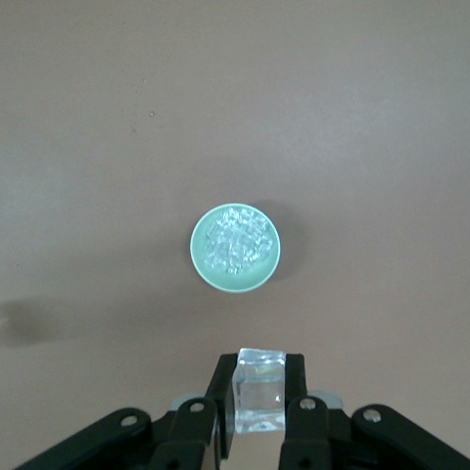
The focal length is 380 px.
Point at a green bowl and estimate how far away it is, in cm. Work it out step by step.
Position in the image: (237, 250)
Edges: (190, 248), (280, 248)
Apparent size = 280 - 190 = 90 px
Real size ≈ 13.6 cm
Depth = focal length × real size / apparent size = 380 × 13.6 / 90 = 57.4 cm
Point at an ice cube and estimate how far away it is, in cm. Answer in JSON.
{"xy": [261, 391], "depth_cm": 15.7}
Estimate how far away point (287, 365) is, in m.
0.14
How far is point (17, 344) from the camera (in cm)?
64.0
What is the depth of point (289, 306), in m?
0.63
